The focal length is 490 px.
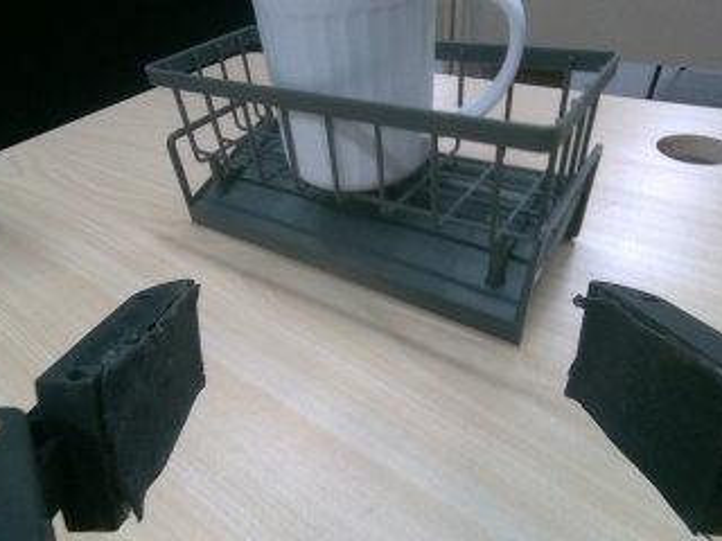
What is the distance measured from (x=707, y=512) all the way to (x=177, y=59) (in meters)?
0.309

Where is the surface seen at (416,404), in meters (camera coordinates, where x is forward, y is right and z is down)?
(0.210, 0.023, 0.057)

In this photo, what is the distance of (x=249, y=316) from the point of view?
0.848ft

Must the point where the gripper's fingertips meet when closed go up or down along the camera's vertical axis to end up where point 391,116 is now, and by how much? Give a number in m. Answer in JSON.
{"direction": "up", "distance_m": 0.068}

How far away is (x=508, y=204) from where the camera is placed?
0.254 metres

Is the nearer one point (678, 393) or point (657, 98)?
point (678, 393)

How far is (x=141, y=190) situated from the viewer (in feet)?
1.243

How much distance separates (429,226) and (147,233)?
19.4 cm

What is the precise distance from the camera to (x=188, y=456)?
0.198 metres

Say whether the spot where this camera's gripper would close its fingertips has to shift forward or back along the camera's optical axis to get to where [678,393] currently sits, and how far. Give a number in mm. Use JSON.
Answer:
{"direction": "back", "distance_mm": 38}

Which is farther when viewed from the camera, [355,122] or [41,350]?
[41,350]

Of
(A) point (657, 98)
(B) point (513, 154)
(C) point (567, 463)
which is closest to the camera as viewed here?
(C) point (567, 463)

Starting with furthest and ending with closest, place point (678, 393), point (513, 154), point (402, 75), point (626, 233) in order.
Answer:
point (513, 154) → point (626, 233) → point (402, 75) → point (678, 393)

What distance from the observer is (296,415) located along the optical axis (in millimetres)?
209

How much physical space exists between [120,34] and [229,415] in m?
1.080

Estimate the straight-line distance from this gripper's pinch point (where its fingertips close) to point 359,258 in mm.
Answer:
152

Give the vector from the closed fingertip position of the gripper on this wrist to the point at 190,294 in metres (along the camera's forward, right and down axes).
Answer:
(-0.024, -0.035, -0.002)

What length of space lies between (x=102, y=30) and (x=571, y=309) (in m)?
1.090

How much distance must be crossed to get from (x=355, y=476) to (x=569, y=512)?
0.076 m

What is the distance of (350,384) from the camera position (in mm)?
220

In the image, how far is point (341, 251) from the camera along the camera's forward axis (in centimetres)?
26.9

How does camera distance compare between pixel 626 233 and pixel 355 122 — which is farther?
pixel 626 233

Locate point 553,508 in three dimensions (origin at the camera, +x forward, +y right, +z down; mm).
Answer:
(173, 67, 83)

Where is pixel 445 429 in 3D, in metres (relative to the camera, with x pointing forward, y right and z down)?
(0.199, 0.034, 0.064)

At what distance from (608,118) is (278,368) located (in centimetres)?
34.7

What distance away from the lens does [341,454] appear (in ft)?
0.638

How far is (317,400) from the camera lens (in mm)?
215
